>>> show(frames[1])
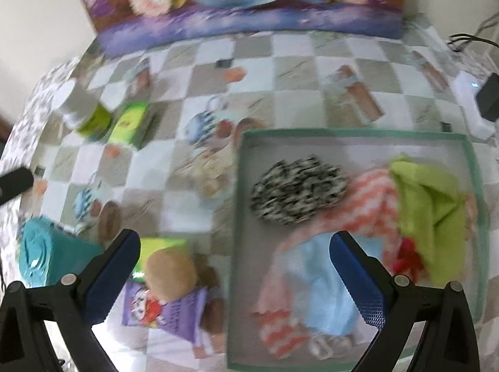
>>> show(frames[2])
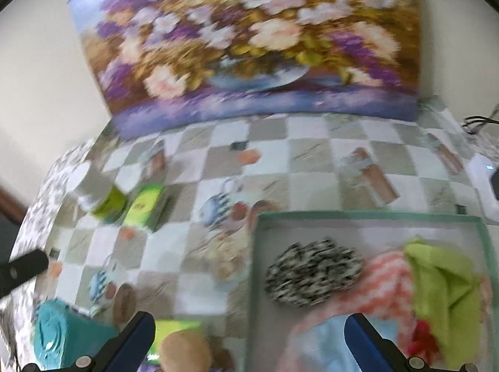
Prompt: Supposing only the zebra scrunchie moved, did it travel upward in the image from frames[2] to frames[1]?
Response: Yes

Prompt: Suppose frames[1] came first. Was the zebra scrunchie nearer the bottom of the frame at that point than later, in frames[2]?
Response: No

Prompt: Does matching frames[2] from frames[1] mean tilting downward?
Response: No

